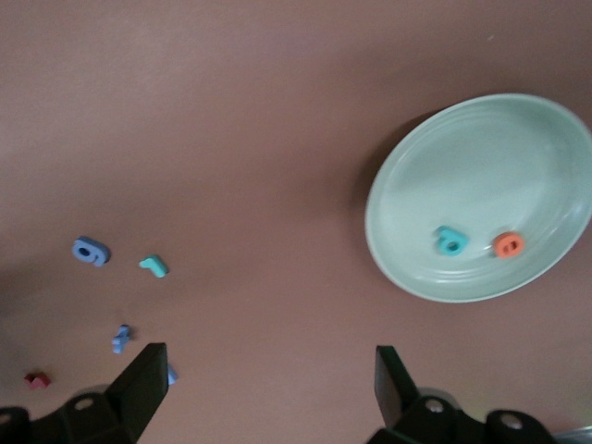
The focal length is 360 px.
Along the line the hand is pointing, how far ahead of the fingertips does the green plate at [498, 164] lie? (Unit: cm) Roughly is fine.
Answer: 16 centimeters
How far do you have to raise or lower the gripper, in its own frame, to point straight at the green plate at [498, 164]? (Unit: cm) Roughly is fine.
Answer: up: 9 centimeters
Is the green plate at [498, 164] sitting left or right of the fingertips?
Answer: right
